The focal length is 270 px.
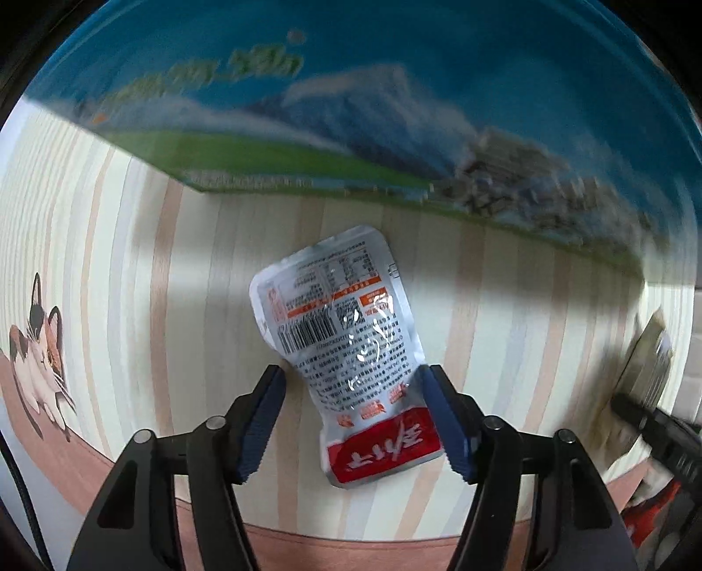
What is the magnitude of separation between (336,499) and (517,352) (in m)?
0.13

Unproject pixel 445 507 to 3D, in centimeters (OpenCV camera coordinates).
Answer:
(5.8, 13.2, 12.5)

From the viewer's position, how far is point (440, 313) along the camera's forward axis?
0.12m

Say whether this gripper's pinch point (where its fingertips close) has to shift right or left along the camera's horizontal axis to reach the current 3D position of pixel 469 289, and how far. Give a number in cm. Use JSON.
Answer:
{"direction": "right", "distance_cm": 5.5}

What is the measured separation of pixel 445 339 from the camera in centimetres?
12.1

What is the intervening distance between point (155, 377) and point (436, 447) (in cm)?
15.9

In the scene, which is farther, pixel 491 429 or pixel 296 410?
pixel 296 410

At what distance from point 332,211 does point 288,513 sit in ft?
0.59

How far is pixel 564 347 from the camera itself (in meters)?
0.12

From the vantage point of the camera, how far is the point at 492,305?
11.9cm

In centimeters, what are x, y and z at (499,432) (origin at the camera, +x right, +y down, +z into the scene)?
(4.3, 4.0, 6.5)

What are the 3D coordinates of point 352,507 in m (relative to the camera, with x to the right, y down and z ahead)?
(0.000, 0.126, 0.127)

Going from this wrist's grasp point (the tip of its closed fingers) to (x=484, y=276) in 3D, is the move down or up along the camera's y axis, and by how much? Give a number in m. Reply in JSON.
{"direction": "up", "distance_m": 0.045}

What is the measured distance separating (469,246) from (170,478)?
0.15 m

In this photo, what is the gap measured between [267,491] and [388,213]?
0.17 meters

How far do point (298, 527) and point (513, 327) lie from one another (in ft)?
0.60

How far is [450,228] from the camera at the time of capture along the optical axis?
0.12 metres

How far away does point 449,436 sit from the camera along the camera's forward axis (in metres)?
0.08

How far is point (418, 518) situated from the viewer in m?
0.13

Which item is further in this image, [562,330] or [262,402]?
[562,330]

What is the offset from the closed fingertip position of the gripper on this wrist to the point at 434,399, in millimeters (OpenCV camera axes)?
(33, 6, -30)

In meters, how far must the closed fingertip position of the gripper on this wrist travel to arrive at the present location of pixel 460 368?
0.05

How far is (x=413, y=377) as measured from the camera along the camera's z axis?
0.12m

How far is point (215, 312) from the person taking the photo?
119 millimetres
